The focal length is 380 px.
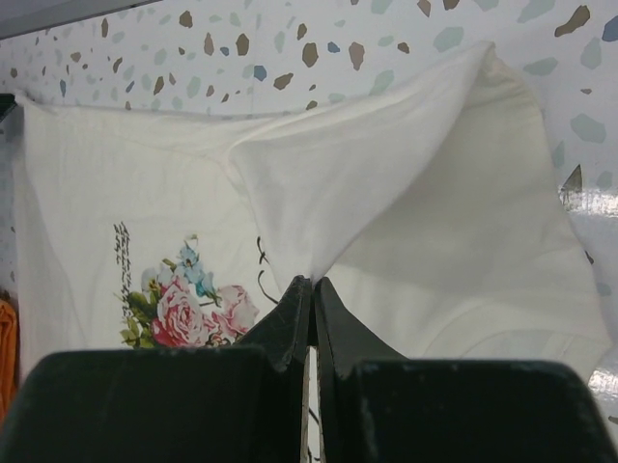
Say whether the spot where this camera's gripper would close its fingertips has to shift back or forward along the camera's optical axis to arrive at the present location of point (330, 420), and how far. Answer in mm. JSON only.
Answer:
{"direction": "back", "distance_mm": 92}

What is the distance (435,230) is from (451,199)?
2.4 cm

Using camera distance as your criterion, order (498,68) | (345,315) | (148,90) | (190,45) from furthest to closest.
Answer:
(148,90) → (190,45) → (498,68) → (345,315)

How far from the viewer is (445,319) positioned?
0.268 meters

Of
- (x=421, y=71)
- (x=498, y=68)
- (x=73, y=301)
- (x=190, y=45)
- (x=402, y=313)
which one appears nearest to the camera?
(x=498, y=68)

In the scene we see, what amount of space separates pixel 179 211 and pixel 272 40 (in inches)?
7.33

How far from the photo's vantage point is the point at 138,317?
43.0 cm

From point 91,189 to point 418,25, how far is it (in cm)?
40.1

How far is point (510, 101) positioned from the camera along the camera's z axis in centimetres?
23.5

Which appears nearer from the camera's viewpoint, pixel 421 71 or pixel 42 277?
pixel 421 71

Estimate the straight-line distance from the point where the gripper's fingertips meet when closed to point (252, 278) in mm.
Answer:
206

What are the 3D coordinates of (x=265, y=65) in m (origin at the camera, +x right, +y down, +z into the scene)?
(-0.044, -0.146, 0.321)

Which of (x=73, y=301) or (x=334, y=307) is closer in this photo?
(x=334, y=307)

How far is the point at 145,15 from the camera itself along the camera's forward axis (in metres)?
0.384

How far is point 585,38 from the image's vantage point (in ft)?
0.707

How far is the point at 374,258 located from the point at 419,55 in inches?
5.80

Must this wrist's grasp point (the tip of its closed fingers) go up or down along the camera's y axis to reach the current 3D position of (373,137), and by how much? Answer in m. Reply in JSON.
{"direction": "up", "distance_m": 0.090}

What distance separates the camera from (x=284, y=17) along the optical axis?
0.308 metres

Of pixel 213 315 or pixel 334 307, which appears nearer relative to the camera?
pixel 334 307

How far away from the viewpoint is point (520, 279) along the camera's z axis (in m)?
0.242

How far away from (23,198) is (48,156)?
9.0 cm

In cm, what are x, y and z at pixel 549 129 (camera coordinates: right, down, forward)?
(14.1, -6.5, 22.8)

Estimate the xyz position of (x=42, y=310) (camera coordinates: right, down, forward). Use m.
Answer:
(-0.387, 0.103, 0.531)

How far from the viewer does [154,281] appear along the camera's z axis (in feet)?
1.350

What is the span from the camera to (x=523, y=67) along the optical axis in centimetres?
23.1

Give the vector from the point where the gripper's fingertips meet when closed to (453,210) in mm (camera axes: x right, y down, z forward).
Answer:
(94, -36, 108)

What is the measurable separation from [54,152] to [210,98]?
0.898 ft
